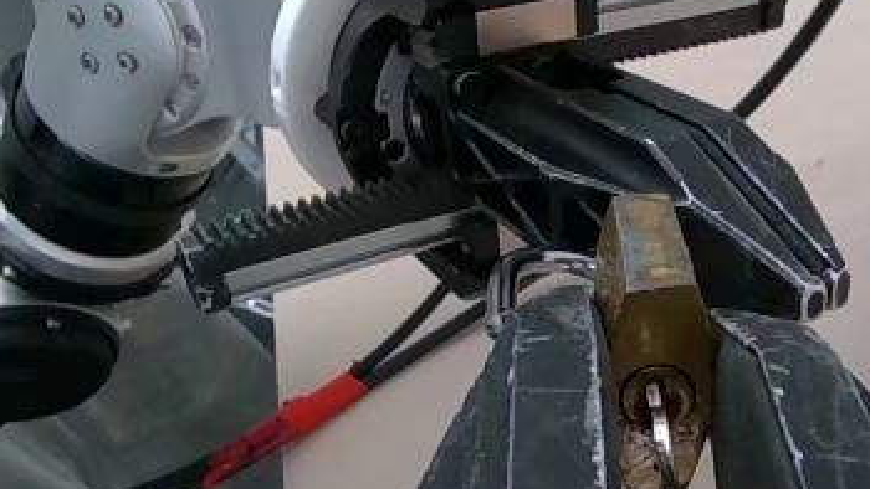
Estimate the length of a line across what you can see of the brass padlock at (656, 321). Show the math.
Real size ≈ 3.2 cm
Edge pixels: (639, 195), (680, 487)
Size in pixels = √((680 − 639)² + (487 − 195)²) = 295 px
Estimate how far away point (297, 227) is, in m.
0.163
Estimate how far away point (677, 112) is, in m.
0.149
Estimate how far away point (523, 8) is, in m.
0.160
